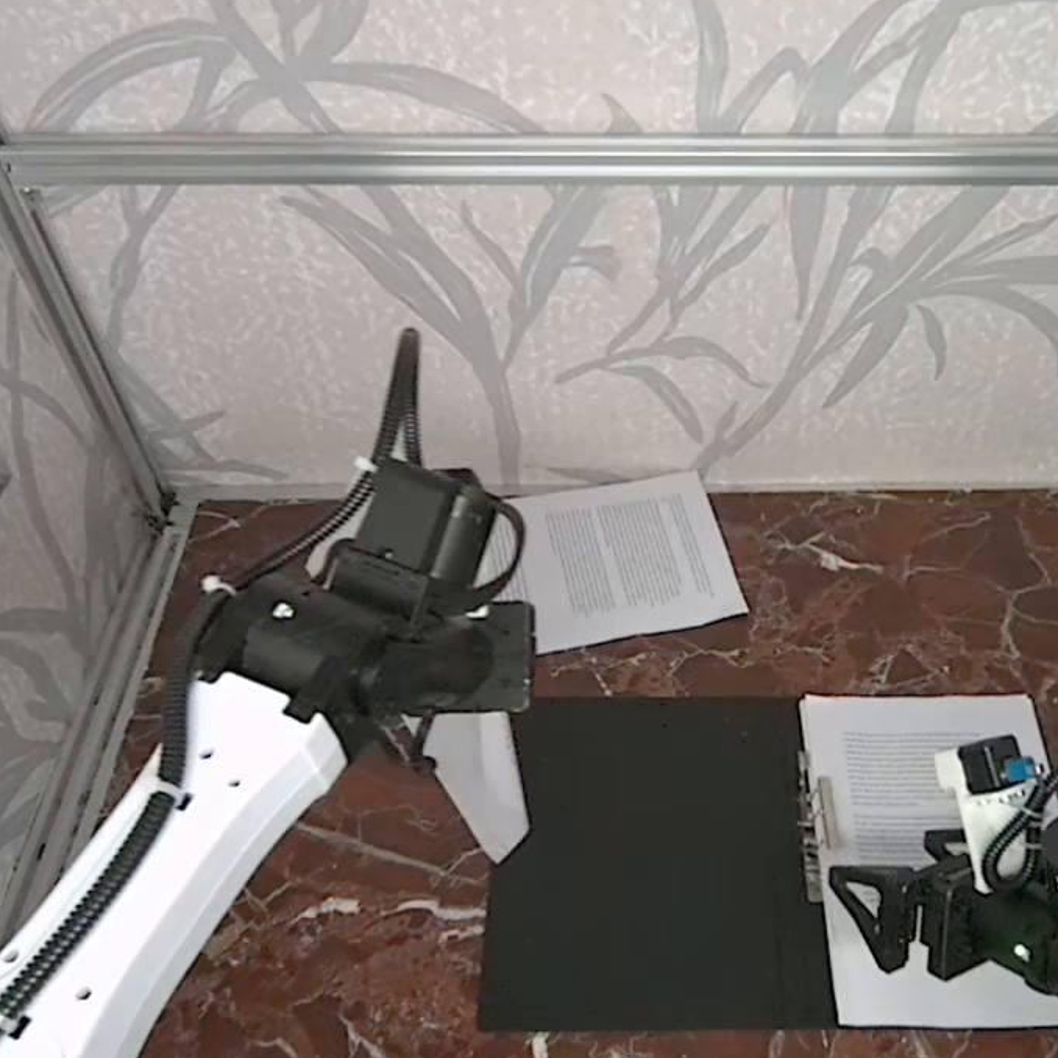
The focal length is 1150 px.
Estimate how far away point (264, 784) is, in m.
0.479
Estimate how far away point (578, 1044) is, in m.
0.874
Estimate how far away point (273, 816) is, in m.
0.492
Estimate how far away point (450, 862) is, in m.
0.964
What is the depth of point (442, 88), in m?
0.935
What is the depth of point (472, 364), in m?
1.154
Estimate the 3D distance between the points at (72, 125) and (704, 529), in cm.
67.8
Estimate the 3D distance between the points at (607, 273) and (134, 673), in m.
0.595
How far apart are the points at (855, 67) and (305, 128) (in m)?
0.457
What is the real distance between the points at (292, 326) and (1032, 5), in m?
0.709
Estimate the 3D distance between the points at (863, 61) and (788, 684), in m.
0.543
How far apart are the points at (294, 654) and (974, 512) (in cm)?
89.1
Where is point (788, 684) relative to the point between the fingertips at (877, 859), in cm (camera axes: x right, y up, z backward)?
-3.0, 10.2, -27.9
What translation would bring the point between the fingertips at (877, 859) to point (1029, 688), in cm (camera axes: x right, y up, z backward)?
19.5, 9.9, -26.5
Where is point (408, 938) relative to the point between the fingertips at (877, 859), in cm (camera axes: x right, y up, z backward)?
-35.7, -9.0, -11.1
